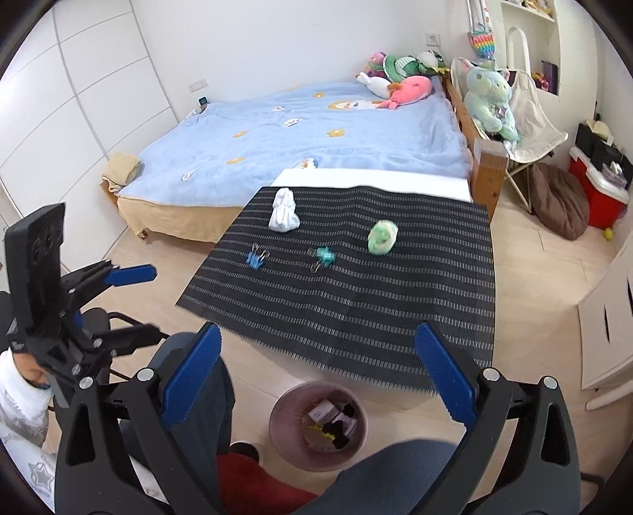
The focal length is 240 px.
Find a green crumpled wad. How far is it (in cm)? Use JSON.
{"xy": [381, 236], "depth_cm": 29.4}
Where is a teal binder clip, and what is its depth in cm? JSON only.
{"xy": [323, 256], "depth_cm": 31.2}
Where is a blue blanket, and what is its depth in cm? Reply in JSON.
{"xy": [309, 135], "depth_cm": 83.6}
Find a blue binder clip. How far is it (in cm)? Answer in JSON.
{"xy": [256, 258], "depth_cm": 34.5}
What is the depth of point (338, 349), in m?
0.24
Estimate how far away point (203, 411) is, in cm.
28.6
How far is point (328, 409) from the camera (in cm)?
54.8
